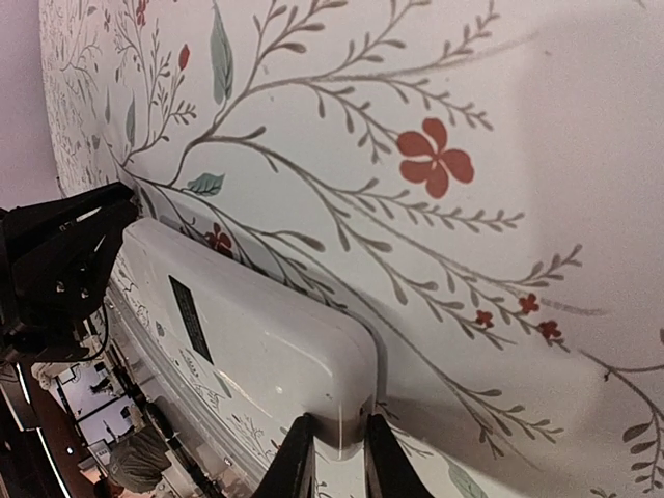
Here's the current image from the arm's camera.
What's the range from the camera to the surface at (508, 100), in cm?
4.6 cm
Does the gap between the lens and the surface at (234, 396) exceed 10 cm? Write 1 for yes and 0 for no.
1
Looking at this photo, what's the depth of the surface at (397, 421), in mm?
95 mm
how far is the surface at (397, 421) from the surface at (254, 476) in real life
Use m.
0.242 m
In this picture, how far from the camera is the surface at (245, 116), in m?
0.088 m
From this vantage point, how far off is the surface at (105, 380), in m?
3.282 m
